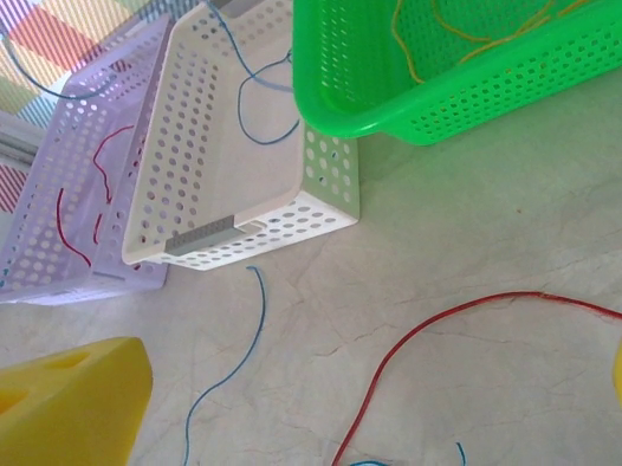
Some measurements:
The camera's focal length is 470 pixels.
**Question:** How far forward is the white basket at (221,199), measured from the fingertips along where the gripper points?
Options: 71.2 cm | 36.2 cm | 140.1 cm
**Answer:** 36.2 cm

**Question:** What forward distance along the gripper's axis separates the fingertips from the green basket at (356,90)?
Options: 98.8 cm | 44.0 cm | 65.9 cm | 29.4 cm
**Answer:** 29.4 cm

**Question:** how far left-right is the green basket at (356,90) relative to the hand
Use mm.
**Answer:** 16 mm to the left.

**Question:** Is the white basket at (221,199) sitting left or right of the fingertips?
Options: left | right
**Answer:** left

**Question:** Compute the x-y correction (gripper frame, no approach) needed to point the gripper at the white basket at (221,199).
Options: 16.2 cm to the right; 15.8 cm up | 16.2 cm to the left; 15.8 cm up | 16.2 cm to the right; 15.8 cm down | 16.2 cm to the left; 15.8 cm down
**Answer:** 16.2 cm to the left; 15.8 cm down

